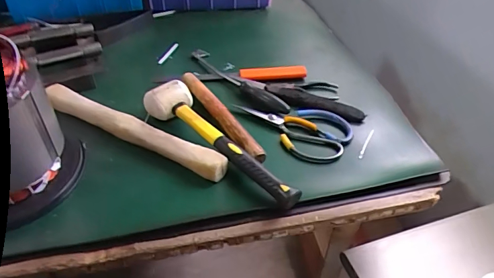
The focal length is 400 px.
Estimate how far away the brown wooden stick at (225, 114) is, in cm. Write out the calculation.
Edges: (183, 73), (263, 162)
Actual size ≈ 18.7 cm
Size in the image = √((263 - 183)² + (162 - 73)²) = 120 px
Distance from the camera = focal length × actual size / size in the image = 400 × 18.7 / 120 = 62.3 cm
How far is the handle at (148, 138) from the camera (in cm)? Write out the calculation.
Edges: (45, 88), (225, 171)
Actual size ≈ 29.1 cm
Size in the image = √((225 - 45)² + (171 - 88)²) = 198 px
Distance from the camera = focal length × actual size / size in the image = 400 × 29.1 / 198 = 58.8 cm
